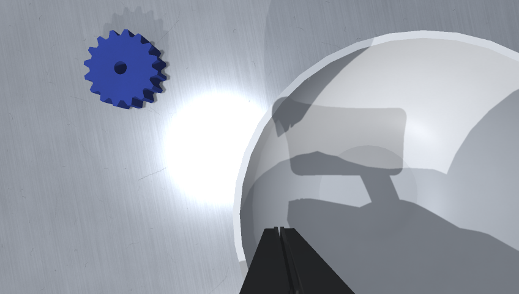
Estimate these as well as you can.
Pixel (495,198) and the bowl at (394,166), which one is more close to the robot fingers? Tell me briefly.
The bowl at (394,166).
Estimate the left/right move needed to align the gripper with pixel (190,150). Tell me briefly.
2.0 inches left or so.
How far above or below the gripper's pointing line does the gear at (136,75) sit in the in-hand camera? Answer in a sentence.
I'd say 2.7 inches up.
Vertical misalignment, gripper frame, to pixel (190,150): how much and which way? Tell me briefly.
Roughly 0.8 inches up.
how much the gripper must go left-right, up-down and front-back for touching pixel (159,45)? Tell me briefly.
Should be 2.8 inches left, 3.5 inches up and 3.5 inches forward.
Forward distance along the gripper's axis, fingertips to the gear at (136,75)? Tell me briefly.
Roughly 2.8 inches.
